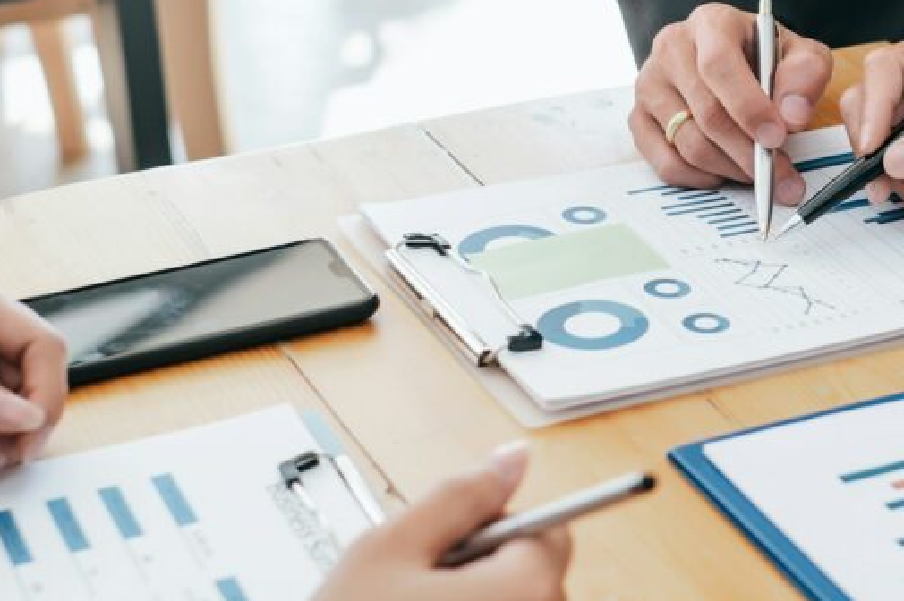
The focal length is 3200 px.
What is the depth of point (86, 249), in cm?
129.9
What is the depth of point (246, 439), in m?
1.16
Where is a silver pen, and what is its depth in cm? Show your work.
Location: (767, 86)
Endpoints: (763, 240), (765, 0)
Size in the image = √((765 - 763)² + (240 - 0)²) = 240 px
Actual size ≈ 10.3 cm
Distance = focal length × actual size / size in the image = 3200 × 10.3 / 240 = 137.3 cm
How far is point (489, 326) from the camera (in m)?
1.23
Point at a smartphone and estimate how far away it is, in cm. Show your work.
Location: (204, 308)
Endpoints: (61, 333), (362, 283)
Size in the image = √((362 - 61)² + (333 - 283)²) = 305 px
Actual size ≈ 11.9 cm
Distance = focal length × actual size / size in the image = 3200 × 11.9 / 305 = 124.9 cm
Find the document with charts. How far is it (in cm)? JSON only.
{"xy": [727, 283], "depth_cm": 127.1}
